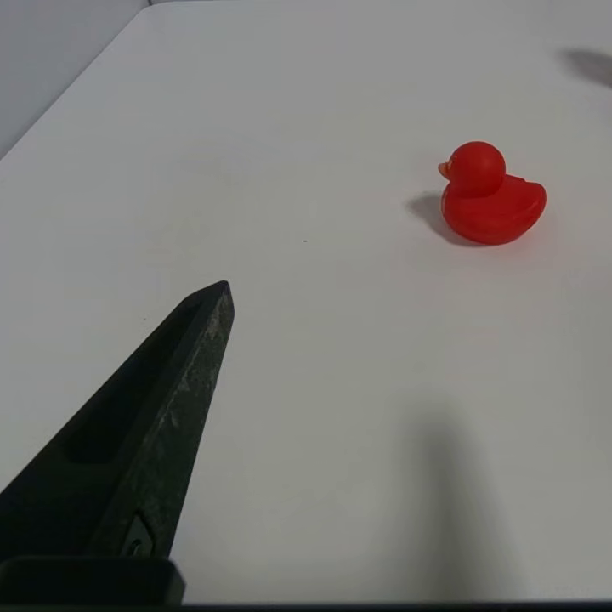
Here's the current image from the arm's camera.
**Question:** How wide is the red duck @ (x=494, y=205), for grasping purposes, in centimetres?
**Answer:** roughly 4.3 cm

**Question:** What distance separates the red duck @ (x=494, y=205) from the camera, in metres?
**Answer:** roughly 0.305 m

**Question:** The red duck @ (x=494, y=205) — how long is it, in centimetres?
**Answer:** roughly 6.1 cm

